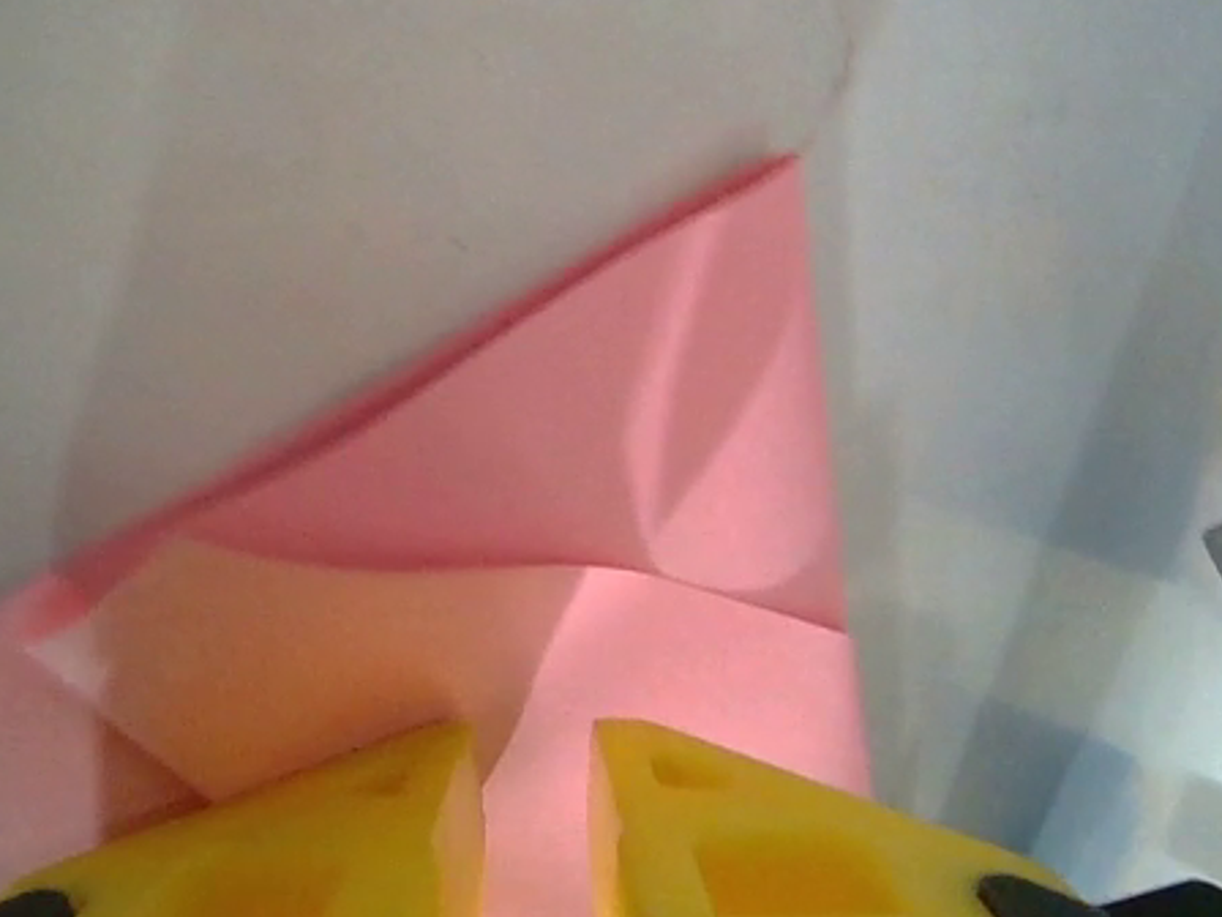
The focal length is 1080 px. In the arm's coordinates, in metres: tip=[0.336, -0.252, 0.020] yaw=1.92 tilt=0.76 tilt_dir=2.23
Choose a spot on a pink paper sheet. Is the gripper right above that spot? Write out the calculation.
Pink paper sheet: pixel (628, 418)
Going straight down, the gripper lands at: (491, 757)
Offset right in the picture: about 0.016 m
Offset up in the picture: about 0.029 m
Picture right, in the arm's axes = (cos(yaw), sin(yaw)) = (cos(1.92), sin(1.92)) = (-0.342, 0.940)
Picture up, in the arm's axes = (-sin(yaw), cos(yaw)) = (-0.940, -0.342)
Move = offset right * picture right + offset up * picture up = 0.016 * (-0.342, 0.940) + 0.029 * (-0.940, -0.342) = (-0.033, 0.005) m
New position = tip + move = (0.336, -0.252) + (-0.033, 0.005) = (0.303, -0.247) m
Length of the move = sqrt((-0.033)^2 + 0.005^2) = 0.033 m
Lined up (within 0.02 m)? 0.033 >= 0.02, so no
